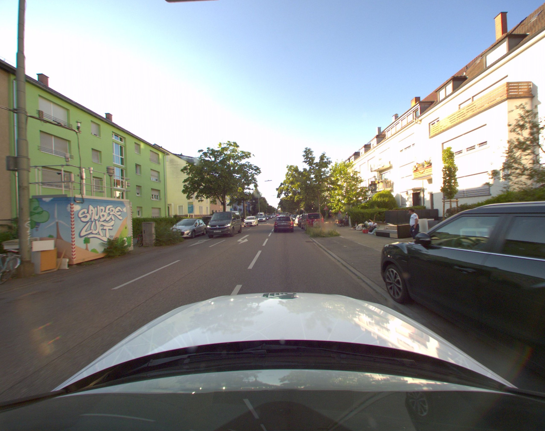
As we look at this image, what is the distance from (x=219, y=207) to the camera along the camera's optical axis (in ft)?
206

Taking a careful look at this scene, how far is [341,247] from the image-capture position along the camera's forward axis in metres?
9.08

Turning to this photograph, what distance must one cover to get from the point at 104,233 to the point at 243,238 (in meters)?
7.10

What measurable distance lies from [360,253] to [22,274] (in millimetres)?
10545

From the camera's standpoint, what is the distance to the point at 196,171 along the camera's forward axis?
23187 millimetres

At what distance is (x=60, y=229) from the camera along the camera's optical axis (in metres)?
7.28

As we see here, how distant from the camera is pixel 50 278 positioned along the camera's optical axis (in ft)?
19.7

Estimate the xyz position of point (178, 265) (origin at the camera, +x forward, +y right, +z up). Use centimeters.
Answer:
(650, -291, -154)

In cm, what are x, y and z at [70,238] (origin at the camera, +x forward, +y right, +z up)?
(728, -695, -77)

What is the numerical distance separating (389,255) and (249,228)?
2330 cm

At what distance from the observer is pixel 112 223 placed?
893cm

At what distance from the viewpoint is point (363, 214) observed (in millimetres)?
19462

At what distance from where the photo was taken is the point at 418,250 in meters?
2.93

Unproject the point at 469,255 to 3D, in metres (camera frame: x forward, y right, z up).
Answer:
(2.16, 2.11, -0.42)

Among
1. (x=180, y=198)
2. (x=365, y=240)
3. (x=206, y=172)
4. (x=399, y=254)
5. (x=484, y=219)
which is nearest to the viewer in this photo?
(x=484, y=219)

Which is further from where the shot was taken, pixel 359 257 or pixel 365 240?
pixel 365 240

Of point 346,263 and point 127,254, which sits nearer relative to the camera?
point 346,263

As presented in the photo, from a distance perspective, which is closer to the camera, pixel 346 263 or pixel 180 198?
pixel 346 263

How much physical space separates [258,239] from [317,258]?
20.2 feet

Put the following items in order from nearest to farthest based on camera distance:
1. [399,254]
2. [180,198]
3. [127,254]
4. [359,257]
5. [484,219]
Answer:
1. [484,219]
2. [399,254]
3. [359,257]
4. [127,254]
5. [180,198]

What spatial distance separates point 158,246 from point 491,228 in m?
13.4

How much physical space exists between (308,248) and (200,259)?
4680 millimetres

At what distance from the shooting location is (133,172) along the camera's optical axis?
2634cm
